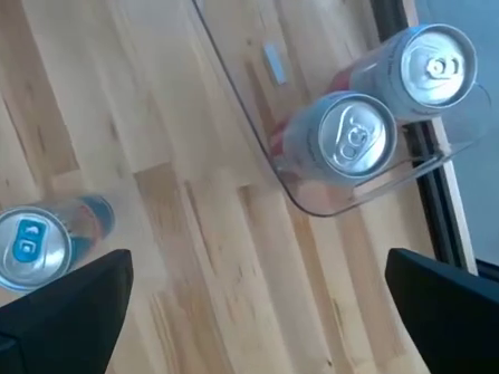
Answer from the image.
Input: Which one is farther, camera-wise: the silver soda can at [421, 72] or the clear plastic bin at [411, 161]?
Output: In terms of distance to the camera, between the silver soda can at [421, 72] and the clear plastic bin at [411, 161] the larger belongs to the clear plastic bin.
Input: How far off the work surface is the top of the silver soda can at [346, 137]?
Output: Measured up from the work surface, the highest point of the silver soda can at [346, 137] is at 12.6 centimeters.
